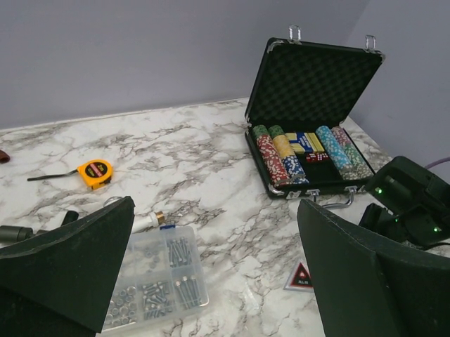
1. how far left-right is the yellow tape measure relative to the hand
Left 244 mm
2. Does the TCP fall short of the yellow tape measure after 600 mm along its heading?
No
